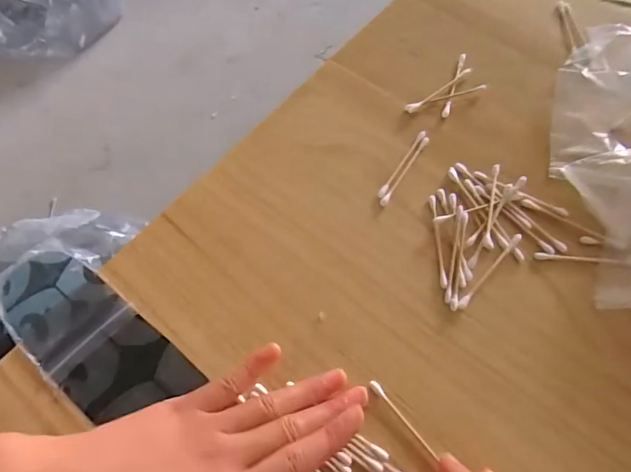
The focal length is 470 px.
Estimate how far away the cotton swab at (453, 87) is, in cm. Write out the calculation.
Endpoints: (464, 53), (443, 119)
Actual size ≈ 5.8 cm
Size in pixels = sqrt((464 - 443)^2 + (119 - 53)^2) = 69 px
Distance from the camera = focal length * actual size / size in pixels = 470 * 5.8 / 69 = 39.5 cm
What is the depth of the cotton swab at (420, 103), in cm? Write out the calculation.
Endpoints: (404, 111), (471, 71)
Actual size ≈ 6.5 cm
Size in pixels = sqrt((471 - 404)^2 + (111 - 71)^2) = 78 px
Distance from the camera = focal length * actual size / size in pixels = 470 * 6.5 / 78 = 39.2 cm
